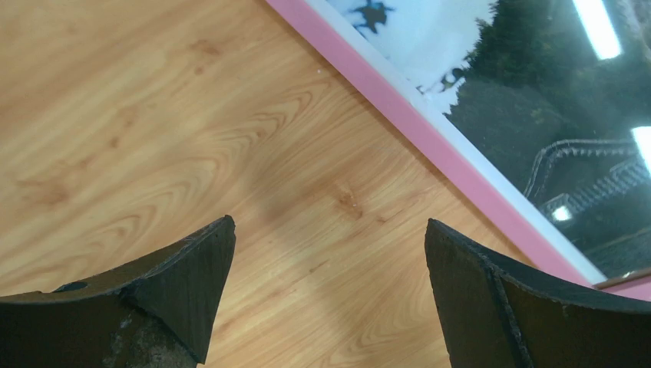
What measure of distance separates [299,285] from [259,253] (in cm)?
4.6

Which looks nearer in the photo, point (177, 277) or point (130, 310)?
point (130, 310)

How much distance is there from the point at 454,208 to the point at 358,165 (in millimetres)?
94

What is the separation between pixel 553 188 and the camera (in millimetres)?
287

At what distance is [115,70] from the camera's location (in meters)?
0.280

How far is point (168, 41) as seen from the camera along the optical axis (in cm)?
28.0

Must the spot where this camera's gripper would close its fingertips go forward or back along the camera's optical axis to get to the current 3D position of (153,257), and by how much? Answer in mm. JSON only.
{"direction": "back", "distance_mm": 54}

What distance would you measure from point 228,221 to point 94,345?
0.082 m

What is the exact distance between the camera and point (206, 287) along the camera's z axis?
0.376 feet

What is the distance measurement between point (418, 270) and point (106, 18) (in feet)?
1.137

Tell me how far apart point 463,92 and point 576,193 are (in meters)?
0.133

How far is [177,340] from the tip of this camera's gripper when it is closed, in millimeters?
75

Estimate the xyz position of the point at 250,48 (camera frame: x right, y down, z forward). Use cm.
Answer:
(-6.9, -11.8, 28.2)

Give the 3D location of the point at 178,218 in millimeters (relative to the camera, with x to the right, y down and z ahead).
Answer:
(-134, 28, 290)

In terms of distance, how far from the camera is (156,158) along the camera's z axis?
286 mm

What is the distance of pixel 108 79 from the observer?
28.1cm

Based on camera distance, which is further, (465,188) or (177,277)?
(465,188)

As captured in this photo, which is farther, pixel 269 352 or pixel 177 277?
pixel 269 352

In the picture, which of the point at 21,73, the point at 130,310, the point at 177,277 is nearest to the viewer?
the point at 130,310

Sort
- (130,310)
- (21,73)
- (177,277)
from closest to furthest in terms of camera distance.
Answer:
(130,310) → (177,277) → (21,73)

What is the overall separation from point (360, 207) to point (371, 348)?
130 millimetres

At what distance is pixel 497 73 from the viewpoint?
0.911 ft

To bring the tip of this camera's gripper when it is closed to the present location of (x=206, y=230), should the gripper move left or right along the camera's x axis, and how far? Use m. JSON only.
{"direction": "left", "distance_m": 0.045}

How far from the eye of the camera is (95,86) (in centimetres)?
28.1

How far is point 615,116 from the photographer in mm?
280

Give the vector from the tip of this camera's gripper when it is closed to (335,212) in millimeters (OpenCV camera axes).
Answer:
(4, 5, 144)

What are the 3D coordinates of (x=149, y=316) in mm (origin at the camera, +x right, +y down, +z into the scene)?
(-44, 31, 79)
